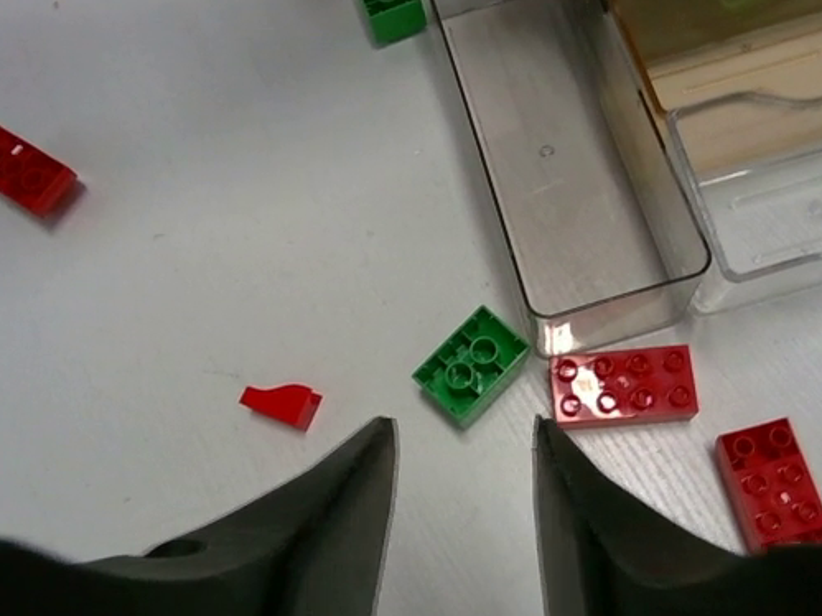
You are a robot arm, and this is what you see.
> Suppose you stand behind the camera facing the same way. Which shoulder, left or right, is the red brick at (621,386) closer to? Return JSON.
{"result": "right"}
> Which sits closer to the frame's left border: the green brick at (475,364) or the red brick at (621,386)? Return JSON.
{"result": "the green brick"}
